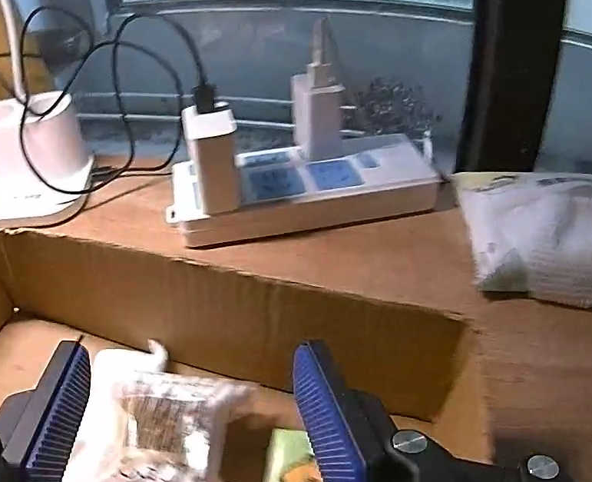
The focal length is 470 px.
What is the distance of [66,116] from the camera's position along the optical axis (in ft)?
1.092

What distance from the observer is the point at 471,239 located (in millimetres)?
318

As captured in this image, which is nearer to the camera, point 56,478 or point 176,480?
point 56,478

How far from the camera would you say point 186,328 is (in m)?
0.223

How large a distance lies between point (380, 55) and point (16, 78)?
33.9 cm

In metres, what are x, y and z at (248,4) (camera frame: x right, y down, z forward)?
(-0.038, -0.229, 0.419)

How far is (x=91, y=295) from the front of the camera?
0.753 ft

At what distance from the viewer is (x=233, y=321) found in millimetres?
212

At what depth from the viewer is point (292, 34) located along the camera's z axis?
43.3 centimetres

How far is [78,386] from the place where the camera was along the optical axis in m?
0.099

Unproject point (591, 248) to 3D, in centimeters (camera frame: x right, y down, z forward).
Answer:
(19.3, 0.7, 26.2)

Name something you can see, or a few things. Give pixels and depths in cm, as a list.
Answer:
- green tissue pack [295,480]: 16.6 cm
- open brown cardboard box [237,284]: 20.1 cm
- cotton-swab bag [157,460]: 16.0 cm

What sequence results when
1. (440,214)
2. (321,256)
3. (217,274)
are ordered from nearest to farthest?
(217,274), (321,256), (440,214)

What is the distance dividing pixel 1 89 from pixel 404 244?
1.194 feet

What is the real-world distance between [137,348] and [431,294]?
0.580ft

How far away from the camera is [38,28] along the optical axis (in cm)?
32.0

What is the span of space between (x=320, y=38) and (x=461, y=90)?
21.0 centimetres

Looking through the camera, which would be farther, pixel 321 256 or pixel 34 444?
pixel 321 256
